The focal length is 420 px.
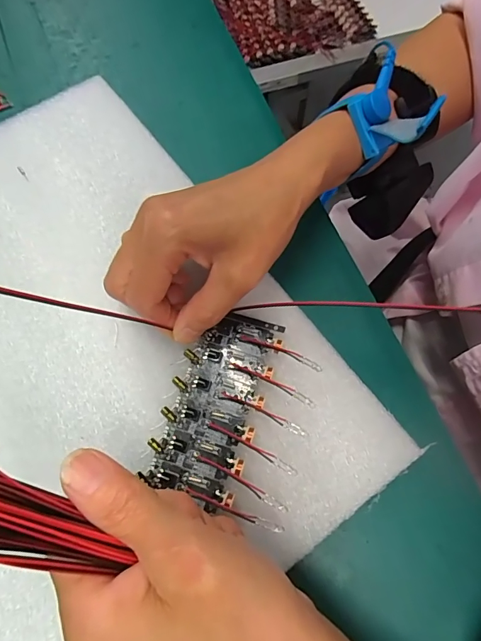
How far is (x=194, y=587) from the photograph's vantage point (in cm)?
11.9

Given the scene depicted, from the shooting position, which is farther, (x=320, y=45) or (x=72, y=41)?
(x=320, y=45)

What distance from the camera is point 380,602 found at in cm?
19.2

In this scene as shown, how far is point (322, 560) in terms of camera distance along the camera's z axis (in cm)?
19.5

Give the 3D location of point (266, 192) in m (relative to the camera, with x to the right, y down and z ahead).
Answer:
(0.012, -0.057, 0.186)

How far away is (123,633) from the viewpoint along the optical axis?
11.8cm

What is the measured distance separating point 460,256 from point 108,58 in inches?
11.31

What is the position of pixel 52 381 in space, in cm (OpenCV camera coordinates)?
(-9.7, 3.2, 21.6)

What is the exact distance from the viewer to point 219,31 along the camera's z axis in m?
0.32

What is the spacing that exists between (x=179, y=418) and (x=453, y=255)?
0.588 feet

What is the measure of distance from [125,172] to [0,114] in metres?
0.12

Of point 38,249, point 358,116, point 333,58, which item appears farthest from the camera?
point 333,58

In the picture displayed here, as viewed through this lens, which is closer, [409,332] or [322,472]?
[322,472]

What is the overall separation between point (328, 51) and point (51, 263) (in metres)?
0.62

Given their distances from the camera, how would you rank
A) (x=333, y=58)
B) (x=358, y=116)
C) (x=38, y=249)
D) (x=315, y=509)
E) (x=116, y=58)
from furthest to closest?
1. (x=333, y=58)
2. (x=116, y=58)
3. (x=38, y=249)
4. (x=358, y=116)
5. (x=315, y=509)

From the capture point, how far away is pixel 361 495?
19.7cm

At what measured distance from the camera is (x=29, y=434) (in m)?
0.21

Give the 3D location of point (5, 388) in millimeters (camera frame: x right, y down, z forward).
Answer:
(-121, 35, 215)

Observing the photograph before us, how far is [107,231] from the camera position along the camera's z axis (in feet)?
0.82

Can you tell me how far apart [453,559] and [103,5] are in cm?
44.6

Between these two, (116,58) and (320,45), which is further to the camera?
(320,45)

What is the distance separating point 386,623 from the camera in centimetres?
19.0

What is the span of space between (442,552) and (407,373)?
88 millimetres
